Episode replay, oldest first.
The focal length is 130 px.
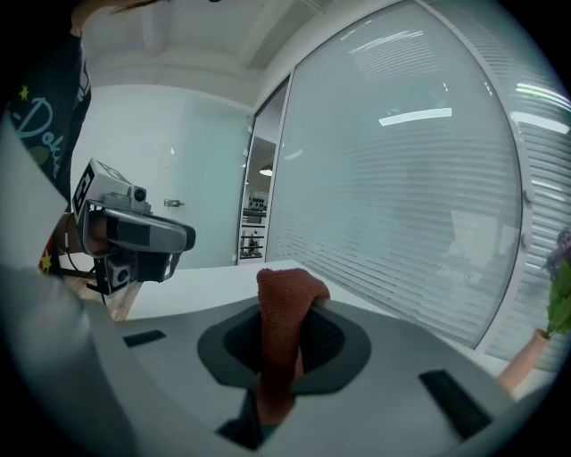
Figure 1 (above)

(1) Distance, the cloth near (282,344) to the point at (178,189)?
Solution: 176.2 cm
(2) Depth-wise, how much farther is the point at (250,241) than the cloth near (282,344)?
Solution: 246.9 cm
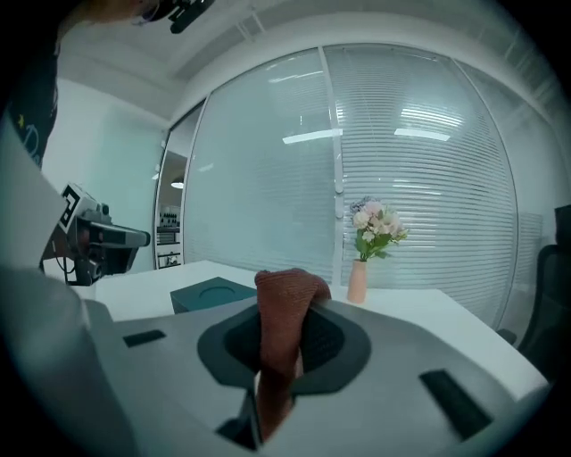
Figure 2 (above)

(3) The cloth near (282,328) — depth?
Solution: 6.8 cm
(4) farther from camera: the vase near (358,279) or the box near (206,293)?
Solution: The vase
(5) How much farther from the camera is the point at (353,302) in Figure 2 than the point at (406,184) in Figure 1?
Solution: 6.5 cm
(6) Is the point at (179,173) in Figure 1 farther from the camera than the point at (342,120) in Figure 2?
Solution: Yes
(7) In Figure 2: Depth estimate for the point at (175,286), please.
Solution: 39.0 cm
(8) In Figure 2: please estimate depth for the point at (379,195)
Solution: 45.3 cm
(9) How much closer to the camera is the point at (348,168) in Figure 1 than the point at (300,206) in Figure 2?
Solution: 11.8 cm
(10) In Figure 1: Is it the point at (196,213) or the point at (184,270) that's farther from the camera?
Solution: The point at (196,213)
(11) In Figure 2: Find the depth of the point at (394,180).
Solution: 43.0 cm
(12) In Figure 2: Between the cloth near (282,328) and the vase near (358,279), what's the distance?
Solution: 38.1 cm
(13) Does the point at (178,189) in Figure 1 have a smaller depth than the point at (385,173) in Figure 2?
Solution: No
